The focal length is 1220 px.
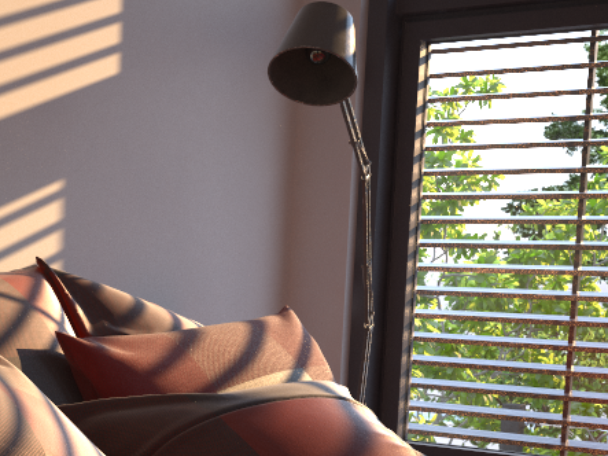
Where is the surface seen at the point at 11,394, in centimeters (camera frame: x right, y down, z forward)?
(-40, 22, 163)

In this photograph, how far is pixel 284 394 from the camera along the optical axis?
2.06m

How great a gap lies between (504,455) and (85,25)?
65.9 inches

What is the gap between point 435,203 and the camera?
371cm

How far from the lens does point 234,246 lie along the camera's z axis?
3443mm

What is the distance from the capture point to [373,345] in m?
3.67

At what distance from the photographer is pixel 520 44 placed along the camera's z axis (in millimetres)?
3622

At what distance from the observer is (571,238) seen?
3510mm

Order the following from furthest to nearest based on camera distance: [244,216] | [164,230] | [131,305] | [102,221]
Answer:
1. [244,216]
2. [164,230]
3. [102,221]
4. [131,305]

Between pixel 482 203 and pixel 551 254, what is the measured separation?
0.82 feet

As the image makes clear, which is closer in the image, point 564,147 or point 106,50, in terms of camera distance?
point 106,50

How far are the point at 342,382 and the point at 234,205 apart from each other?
2.09 feet

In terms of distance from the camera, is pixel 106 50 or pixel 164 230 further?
pixel 164 230

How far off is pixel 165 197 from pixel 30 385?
140cm

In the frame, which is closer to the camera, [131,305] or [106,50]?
[131,305]

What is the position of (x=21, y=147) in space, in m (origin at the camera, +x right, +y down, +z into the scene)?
(-0.62, -0.18, 2.66)

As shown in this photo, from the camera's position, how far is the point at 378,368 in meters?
3.71

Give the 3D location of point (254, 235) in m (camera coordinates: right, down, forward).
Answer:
(-0.14, 0.02, 3.54)

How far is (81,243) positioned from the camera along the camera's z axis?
2.85m

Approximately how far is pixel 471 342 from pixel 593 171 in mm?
578

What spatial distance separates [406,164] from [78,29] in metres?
1.22

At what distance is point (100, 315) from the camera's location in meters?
2.47

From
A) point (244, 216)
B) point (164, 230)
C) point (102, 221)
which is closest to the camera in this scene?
point (102, 221)
